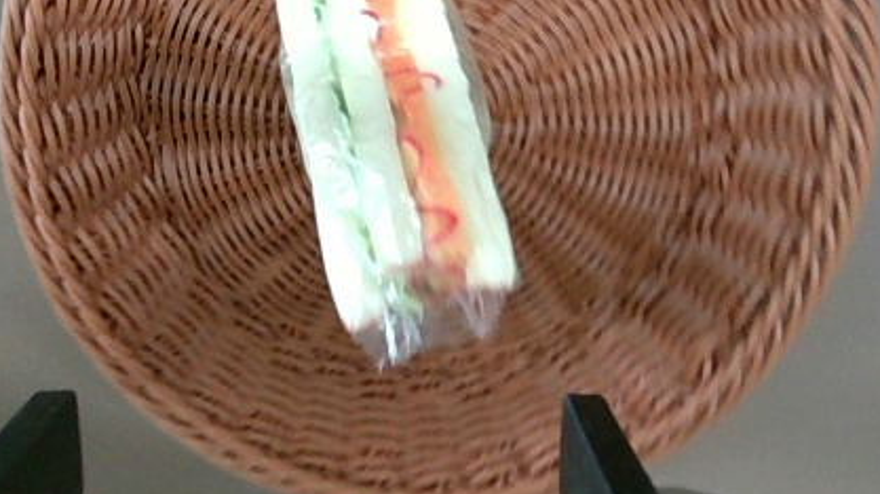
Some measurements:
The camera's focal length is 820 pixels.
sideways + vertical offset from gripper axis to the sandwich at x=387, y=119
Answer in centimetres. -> right by 1.2 cm, up by 4.8 cm
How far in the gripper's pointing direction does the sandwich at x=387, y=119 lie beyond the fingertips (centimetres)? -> 7.0 cm
